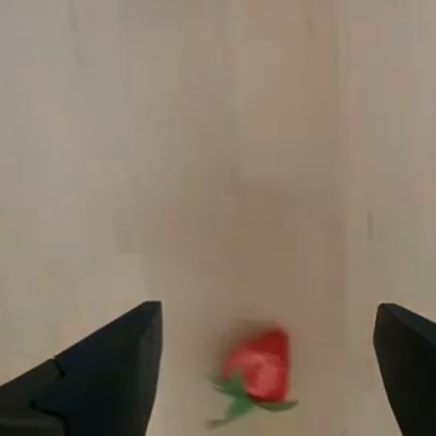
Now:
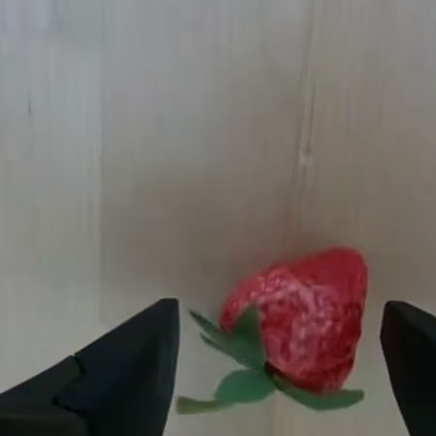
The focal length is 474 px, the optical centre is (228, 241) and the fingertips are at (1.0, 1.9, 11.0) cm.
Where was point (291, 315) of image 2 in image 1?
[256, 369]
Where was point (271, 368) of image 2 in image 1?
[249, 395]
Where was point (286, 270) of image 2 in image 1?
[250, 349]
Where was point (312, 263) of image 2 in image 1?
[262, 342]
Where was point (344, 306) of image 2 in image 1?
[282, 362]
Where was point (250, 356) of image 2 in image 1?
[239, 392]
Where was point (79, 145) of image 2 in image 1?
[134, 295]
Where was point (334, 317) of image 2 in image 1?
[278, 367]
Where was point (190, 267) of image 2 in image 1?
[200, 352]
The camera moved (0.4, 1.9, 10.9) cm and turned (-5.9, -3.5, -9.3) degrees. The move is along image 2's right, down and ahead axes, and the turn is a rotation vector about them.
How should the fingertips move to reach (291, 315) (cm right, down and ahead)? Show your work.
Same point in image 1: (256, 369)
Lens distortion: small
Without the rotation = (256, 369) rotated by (5.9, 3.5, 9.3) degrees = (267, 324)
Parallax in x = 267 - 291 = -24 px
Pixels from centre = 267 - 228 = 39 px
Depth = (focal length * move right - pixels from centre * move ahead) / parallax = (474 * 0.4 - 39 * 10.9) / (-24) = (189.6 - 425.1) / (-24) = -235.5 / (-24) = 9.8 cm
Right of the camera = (x - centre x) * depth / focal length = (291 - 228) * 9.8 / 474 = 1.3 cm
Down from the camera = (y - centre y) * depth / focal length = (315 - 241) * 9.8 / 474 = 1.5 cm
From the fingertips = (right, down, depth) - fingertips = (1.3, 1.5, 9.8) - (1.0, 1.9, 11.0) = (0.3, -0.4, -1.2) cm
Would closing now pinch that exact spot? yes
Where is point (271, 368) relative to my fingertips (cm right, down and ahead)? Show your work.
Same point in image 1: (249, 395)
Lens distortion: small, but the point shifts too little to triangulate reliably
Depth by eye: about 9.6 cm
Right of the camera = (x - centre x) * depth / focal length = (271 - 228) * 9.6 / 474 = 0.9 cm
Down from the camera = (y - centre y) * depth / focal length = (368 - 241) * 9.6 / 474 = 2.6 cm
From the fingertips = (right, down, depth) - fingertips = (0.9, 2.6, 9.6) - (1.0, 1.9, 11.0) = (-0.1, 0.7, -1.4) cm
Would closing now pinch that exact spot? yes
